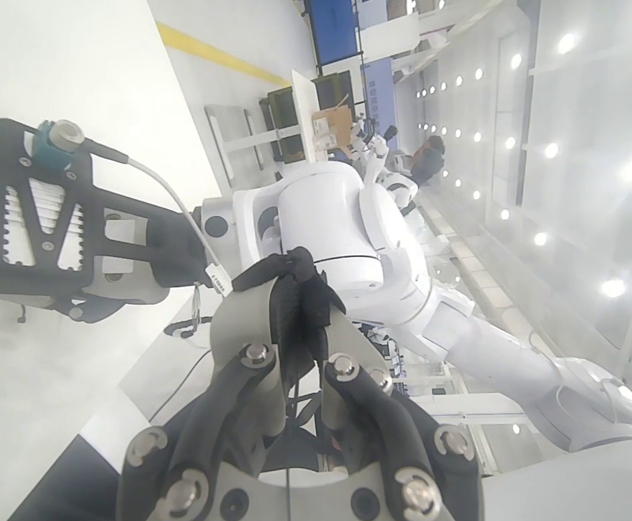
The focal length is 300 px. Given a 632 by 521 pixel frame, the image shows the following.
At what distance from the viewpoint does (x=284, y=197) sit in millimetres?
239

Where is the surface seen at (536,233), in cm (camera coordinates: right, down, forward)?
(356.3, -39.7, 510.9)

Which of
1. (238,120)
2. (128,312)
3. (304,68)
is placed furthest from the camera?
(304,68)

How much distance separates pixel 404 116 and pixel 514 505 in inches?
289.01

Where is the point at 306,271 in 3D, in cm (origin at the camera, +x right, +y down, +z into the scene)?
(-0.4, 0.5, 12.5)

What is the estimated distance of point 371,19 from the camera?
5537mm

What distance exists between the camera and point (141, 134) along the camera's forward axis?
1.458 feet

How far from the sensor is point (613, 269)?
3964 mm

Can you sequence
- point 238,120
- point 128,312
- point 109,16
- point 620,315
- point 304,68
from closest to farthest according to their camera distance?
point 128,312
point 109,16
point 238,120
point 620,315
point 304,68

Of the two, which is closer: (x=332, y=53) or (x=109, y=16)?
(x=109, y=16)

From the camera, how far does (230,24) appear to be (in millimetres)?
2668

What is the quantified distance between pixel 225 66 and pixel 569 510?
288.7 cm

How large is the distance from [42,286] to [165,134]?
0.455m

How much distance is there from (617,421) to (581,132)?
17.338 feet

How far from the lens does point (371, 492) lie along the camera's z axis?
0.060m

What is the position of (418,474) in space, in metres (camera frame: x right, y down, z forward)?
(0.021, 0.044, 0.059)

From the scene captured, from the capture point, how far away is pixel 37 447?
24.0cm

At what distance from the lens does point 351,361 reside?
9.1cm

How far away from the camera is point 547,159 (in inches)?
189.69

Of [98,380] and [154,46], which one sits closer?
[98,380]

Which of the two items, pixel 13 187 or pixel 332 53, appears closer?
pixel 13 187

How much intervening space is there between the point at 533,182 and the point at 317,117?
180.41 inches

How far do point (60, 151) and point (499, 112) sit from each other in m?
6.979
